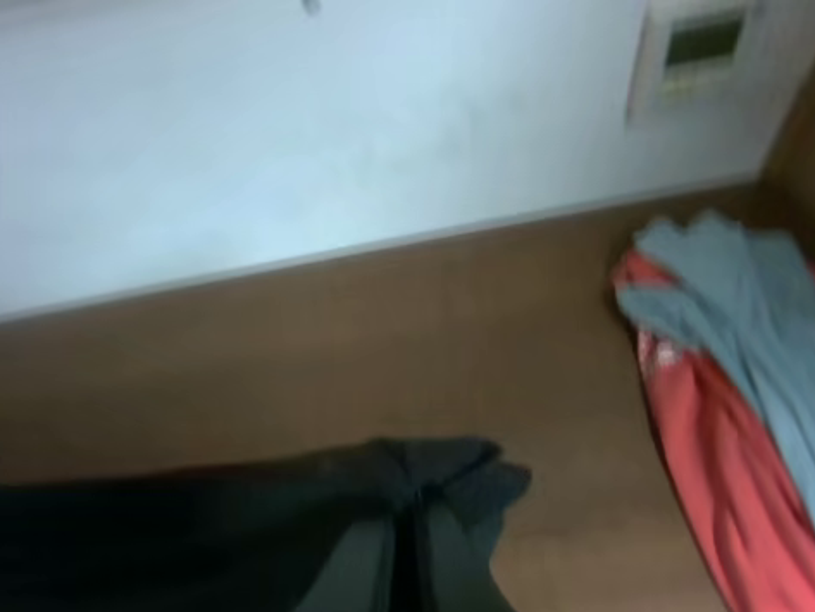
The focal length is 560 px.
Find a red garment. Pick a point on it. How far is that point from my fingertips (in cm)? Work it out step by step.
Where the fingertips would meet: pixel (400, 513), depth ≈ 9.5 cm
Red garment: pixel (734, 483), depth ≈ 49.4 cm
Ahead = object depth − fingertip depth = 49.4 − 9.5 = 39.9 cm
Right of the fingertips ≈ 29.7 cm
Down from the fingertips ≈ 12.1 cm
Total distance = √(ahead² + right² + down²) = √(39.9² + 29.7² + 12.1²) = 51.2 cm
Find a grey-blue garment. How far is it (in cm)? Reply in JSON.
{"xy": [748, 309], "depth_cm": 57.8}
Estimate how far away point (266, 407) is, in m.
0.637
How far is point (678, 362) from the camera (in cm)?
57.6
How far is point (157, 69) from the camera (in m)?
0.551
